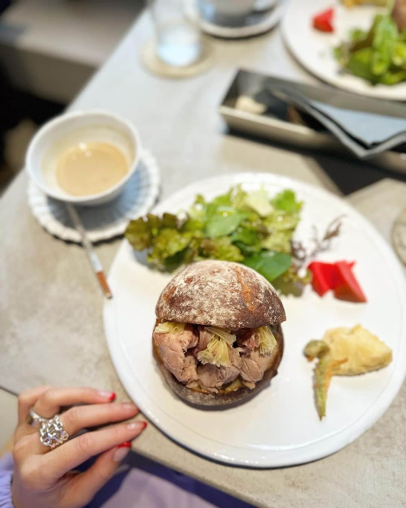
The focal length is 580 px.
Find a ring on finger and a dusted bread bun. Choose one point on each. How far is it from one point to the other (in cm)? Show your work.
Ring on finger: at (53, 432), depth ≈ 42.4 cm
Dusted bread bun: at (220, 297), depth ≈ 38.9 cm
Difference across the image ≈ 15.9 cm
Depth difference = 42.4 − 38.9 = 3.5 cm
Distance = √(difference across the image² + depth difference²) = √(15.9² + 3.5²) = 16.3 cm
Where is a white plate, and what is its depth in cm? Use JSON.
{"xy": [104, 213], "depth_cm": 54.5}
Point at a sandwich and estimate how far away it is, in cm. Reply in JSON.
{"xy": [218, 333], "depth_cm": 38.7}
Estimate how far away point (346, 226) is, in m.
0.516
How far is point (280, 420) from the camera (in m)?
0.428
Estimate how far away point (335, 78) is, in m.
0.623
